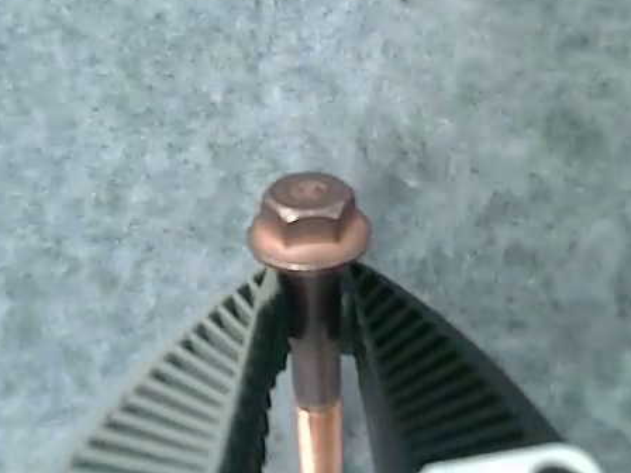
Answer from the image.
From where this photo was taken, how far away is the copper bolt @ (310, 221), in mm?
114 mm

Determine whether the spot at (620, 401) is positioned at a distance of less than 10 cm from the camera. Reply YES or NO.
NO

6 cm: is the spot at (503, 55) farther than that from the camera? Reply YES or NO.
YES

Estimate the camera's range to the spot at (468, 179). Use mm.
154 mm

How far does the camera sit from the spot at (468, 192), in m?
0.154 m

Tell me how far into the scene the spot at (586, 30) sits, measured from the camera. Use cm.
15.4 cm

